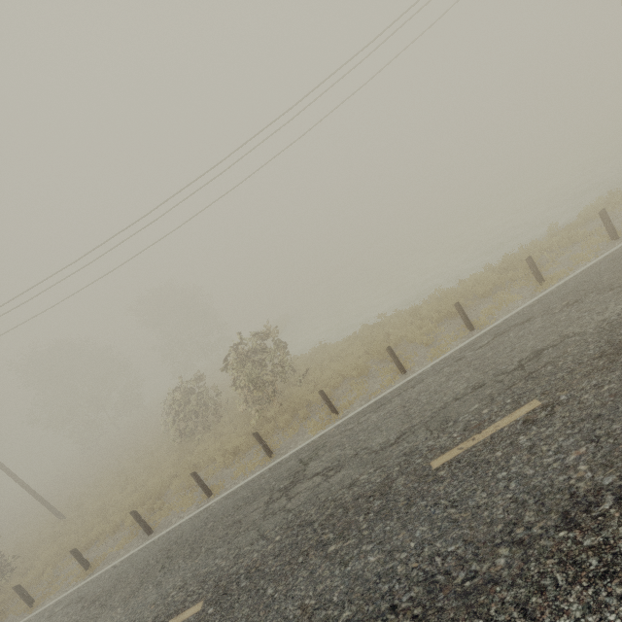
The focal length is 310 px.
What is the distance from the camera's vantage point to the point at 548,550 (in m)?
3.64

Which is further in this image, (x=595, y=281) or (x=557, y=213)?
(x=557, y=213)

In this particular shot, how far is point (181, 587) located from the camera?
683cm

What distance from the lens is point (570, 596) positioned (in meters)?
3.22

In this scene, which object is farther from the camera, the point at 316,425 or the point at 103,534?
the point at 103,534

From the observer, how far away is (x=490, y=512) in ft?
14.4

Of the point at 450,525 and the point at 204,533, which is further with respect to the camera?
the point at 204,533

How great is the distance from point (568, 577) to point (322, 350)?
1373cm

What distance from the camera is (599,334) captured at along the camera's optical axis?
20.0 feet

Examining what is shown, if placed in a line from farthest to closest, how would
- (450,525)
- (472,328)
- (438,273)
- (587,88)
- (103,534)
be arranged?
(587,88) > (438,273) > (103,534) > (472,328) > (450,525)

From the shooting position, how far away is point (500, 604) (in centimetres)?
348

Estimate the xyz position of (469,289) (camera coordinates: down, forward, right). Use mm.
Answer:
(-840, 11953, 6107)

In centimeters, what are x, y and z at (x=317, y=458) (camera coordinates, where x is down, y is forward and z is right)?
(390, 824, 17)

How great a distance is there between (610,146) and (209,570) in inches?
1318

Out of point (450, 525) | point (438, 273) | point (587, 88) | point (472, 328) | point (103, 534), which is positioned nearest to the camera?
point (450, 525)

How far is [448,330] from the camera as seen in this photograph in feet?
35.6

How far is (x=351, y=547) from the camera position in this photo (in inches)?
204

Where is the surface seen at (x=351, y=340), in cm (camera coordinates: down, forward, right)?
(146, 1535, 199)
